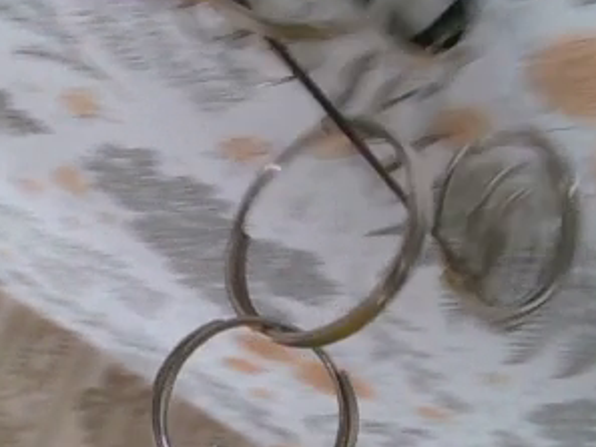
Which lies at the greater depth: point [11, 159] or point [376, 155]?
Point [11, 159].
Where along the depth axis is point [59, 157], counting from the camera (centimeters)? Round it.
31 centimeters.
how far apart point [11, 159] and point [277, 187]
I need it in centimeters. Round it.
13 centimeters.
